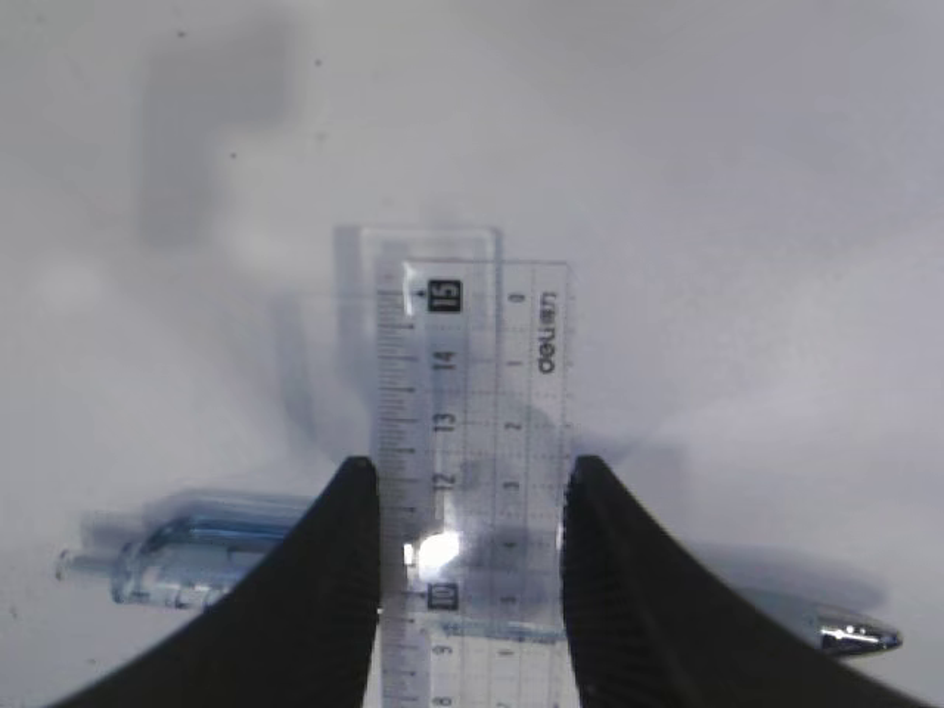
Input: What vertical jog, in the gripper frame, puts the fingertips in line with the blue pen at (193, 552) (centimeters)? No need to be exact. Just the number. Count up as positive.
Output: -2
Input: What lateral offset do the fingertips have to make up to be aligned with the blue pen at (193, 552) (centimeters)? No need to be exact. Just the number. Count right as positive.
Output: -5
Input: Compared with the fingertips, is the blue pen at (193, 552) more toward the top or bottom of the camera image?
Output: Bottom.
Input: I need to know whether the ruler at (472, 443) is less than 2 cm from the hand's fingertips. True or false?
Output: True.
